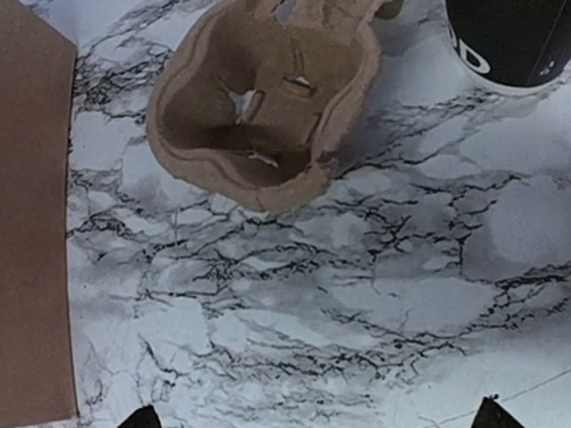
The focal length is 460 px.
What is the true 3D distance from pixel [126, 365] to pixel [467, 329]? Roughly is fine. Say it as you would aloud.
Eighteen centimetres
Which of pixel [85, 105] and pixel [467, 329] is at the front, depth-wise?
Pixel [467, 329]
Camera distance of pixel [126, 365]? Roughly is fine. Say it as you would aloud.
Twenty-three centimetres
Guess how far pixel [468, 11] is from the lens. Roughly is fine. Say it as you would aloud.
Sixteen centimetres
